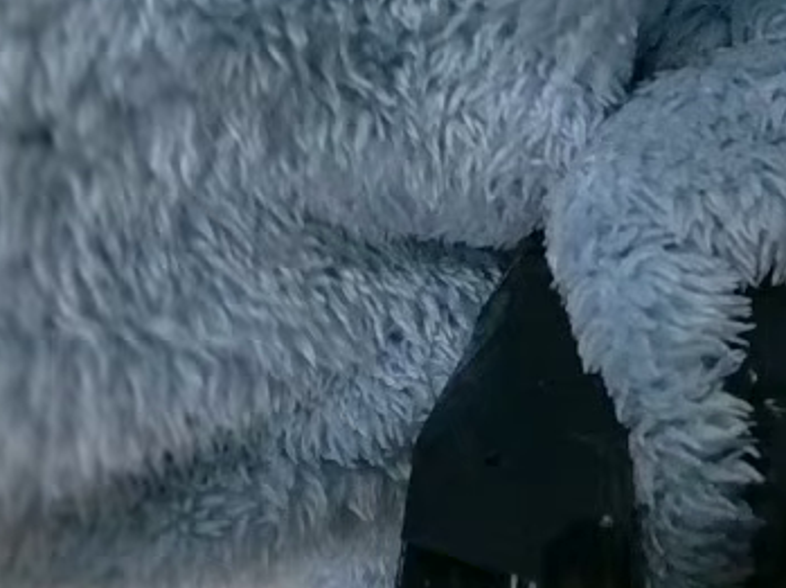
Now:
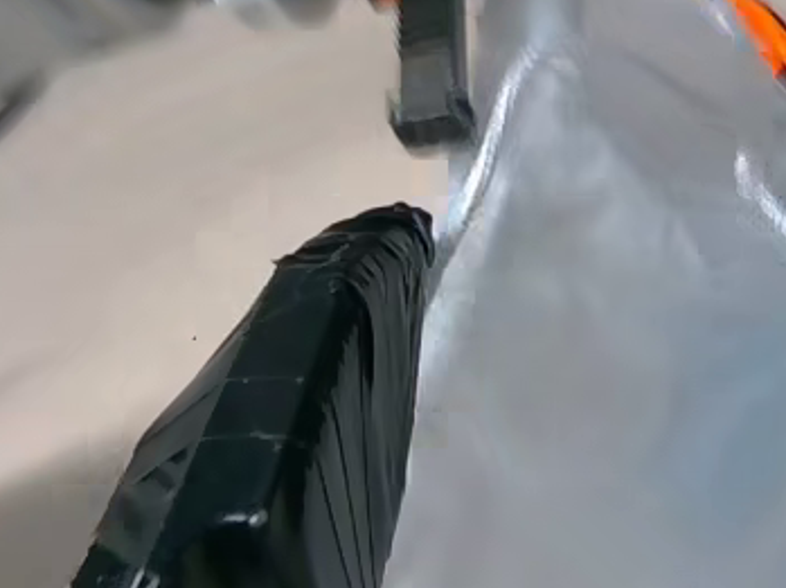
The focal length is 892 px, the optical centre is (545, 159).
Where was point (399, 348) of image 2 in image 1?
on the gripper
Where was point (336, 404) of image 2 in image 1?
on the gripper
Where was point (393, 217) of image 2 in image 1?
on the gripper
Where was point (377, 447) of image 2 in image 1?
on the gripper
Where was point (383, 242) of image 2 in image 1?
on the gripper
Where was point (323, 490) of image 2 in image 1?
on the gripper
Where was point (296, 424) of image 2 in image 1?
on the gripper
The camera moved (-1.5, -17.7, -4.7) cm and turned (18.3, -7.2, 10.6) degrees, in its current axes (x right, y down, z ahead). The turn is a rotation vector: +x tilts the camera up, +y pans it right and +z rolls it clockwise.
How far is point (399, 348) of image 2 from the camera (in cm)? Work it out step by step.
Same point in image 1: it moves with the camera, so can't triangulate
Depth by eye ≈ 8.5 cm
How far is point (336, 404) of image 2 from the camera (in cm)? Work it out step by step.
Same point in image 1: it moves with the camera, so can't triangulate
Depth by eye ≈ 6.5 cm
